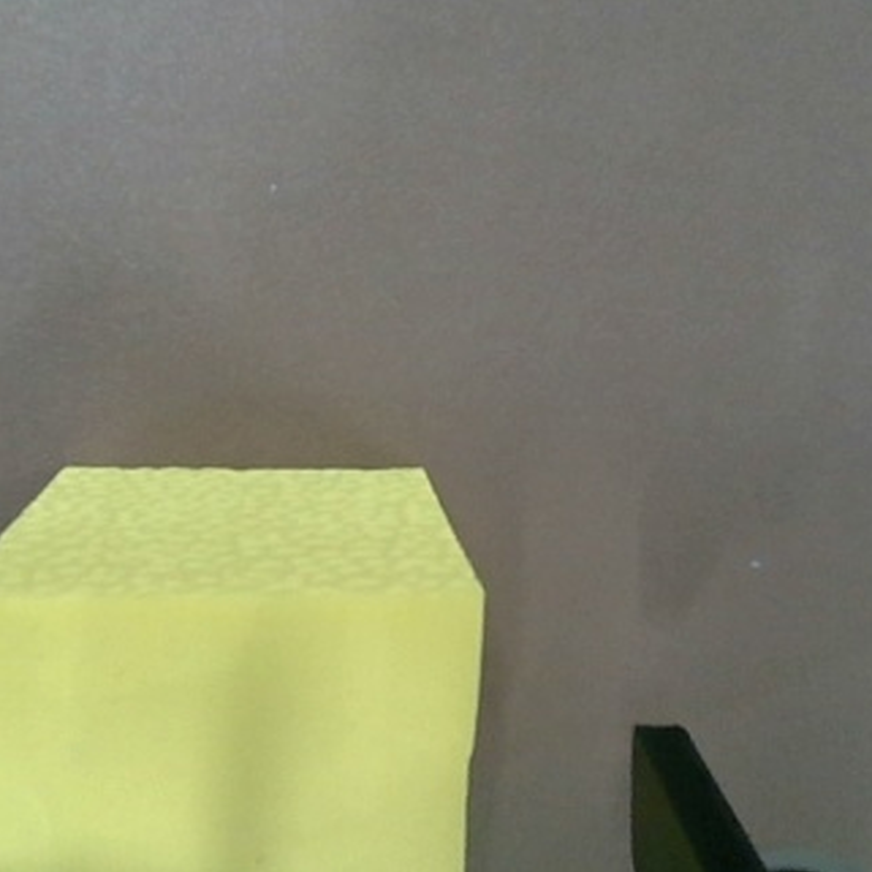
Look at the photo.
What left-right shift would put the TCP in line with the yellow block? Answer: Left: 8 millimeters
